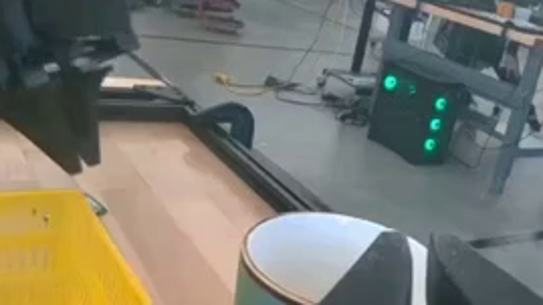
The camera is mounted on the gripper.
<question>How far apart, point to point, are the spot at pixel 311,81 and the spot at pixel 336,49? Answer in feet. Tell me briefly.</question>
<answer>It comes to 1.2 ft.</answer>
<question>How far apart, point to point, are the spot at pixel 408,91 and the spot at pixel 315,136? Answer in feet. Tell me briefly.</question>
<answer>It comes to 1.9 ft.</answer>
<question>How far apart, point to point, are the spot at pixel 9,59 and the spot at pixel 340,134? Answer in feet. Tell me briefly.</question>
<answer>It comes to 11.1 ft.</answer>
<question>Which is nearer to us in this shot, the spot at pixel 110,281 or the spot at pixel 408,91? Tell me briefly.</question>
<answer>That's the spot at pixel 110,281.</answer>
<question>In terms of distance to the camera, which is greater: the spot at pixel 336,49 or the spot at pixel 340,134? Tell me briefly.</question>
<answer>The spot at pixel 336,49, it's more distant.</answer>
